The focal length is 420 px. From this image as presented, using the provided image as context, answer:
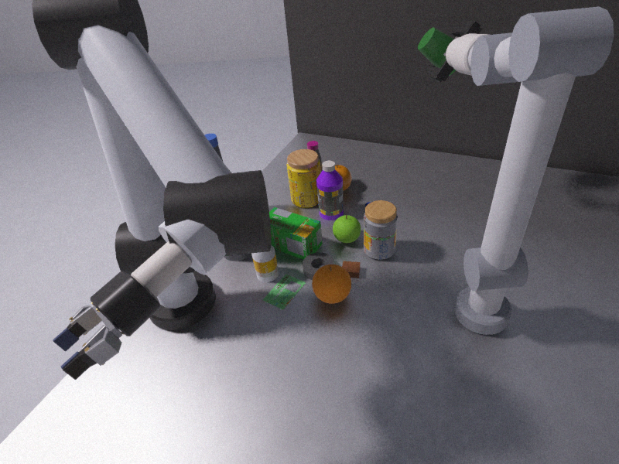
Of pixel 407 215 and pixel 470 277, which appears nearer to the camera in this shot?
pixel 470 277

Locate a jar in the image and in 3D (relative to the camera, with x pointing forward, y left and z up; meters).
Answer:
[380, 230], at (0.886, -0.149, 0.004)

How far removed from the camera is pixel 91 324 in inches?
20.28

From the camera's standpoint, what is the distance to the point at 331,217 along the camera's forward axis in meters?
1.066

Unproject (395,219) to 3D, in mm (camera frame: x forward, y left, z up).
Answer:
(893, -184, 27)

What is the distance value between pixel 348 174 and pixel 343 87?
33.8 cm

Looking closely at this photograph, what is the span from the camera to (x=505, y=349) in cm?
74.9

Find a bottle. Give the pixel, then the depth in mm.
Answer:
(330,192), 1016 mm

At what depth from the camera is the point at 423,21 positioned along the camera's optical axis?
3.581ft

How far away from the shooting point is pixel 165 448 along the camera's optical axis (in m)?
0.664

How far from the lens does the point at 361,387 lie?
2.349ft

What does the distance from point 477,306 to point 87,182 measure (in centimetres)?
243.5

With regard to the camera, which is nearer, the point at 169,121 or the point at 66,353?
the point at 169,121

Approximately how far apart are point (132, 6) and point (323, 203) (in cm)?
58.0

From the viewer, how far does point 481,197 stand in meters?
1.094

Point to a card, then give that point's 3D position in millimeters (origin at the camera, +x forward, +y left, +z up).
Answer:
(284, 291), at (896, 54, -128)

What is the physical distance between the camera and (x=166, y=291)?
0.808 metres

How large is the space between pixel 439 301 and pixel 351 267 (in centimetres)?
19.4

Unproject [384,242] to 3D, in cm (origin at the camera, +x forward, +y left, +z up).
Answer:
(90.9, -16.2, -2.3)

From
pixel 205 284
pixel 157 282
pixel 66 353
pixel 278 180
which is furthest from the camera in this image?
pixel 66 353
